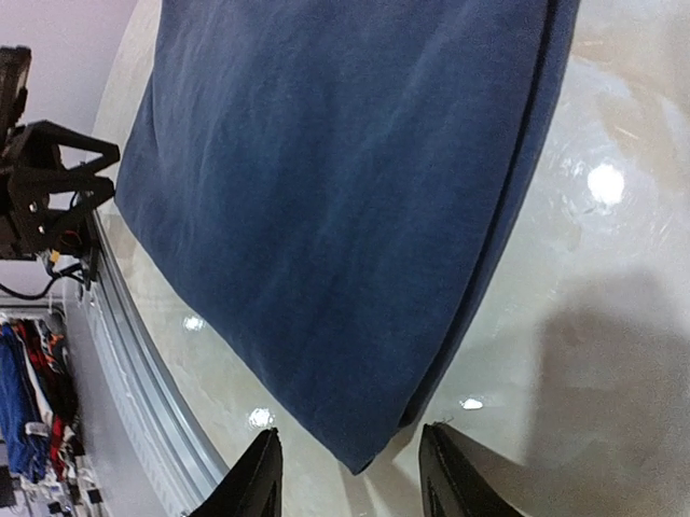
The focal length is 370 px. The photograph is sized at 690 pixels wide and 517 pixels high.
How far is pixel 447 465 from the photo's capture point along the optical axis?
70mm

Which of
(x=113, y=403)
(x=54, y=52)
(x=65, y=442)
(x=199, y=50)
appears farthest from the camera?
(x=65, y=442)

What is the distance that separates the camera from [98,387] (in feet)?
1.19

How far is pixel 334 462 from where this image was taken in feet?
0.39

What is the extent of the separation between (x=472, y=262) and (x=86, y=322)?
1.621ft

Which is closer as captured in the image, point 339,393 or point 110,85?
point 339,393

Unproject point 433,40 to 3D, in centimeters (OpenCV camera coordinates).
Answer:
(2.4, -6.0, 8.8)

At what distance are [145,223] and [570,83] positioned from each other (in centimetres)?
21.9

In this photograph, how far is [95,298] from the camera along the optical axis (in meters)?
0.35

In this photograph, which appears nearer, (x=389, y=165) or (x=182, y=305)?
(x=389, y=165)

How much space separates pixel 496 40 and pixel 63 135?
0.994 ft

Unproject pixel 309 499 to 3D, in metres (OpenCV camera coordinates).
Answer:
(-0.015, 0.097, 0.126)

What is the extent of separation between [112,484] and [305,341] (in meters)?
0.50

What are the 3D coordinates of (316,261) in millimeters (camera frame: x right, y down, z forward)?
(-9, 1, 114)

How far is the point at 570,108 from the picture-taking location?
0.245 feet

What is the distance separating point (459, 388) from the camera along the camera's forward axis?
0.09 metres

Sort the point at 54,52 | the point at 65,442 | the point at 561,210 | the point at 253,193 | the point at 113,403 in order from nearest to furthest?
the point at 561,210 → the point at 253,193 → the point at 113,403 → the point at 54,52 → the point at 65,442

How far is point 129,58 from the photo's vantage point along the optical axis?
0.37 meters

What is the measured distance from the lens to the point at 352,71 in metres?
0.11

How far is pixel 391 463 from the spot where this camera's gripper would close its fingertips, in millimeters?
21

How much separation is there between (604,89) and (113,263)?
1.253 feet

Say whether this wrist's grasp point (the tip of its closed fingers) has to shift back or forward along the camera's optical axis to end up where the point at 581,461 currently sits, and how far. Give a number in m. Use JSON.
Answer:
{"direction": "back", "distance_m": 0.025}

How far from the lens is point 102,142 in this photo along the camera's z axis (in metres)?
0.24

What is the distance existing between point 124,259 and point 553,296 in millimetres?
318

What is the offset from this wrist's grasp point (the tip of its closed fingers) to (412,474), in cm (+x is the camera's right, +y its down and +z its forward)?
(1.9, 1.4, 0.5)

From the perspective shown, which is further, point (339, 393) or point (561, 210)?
point (339, 393)

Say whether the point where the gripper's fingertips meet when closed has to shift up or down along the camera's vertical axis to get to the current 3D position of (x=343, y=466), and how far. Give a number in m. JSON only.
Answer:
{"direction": "down", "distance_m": 0.022}
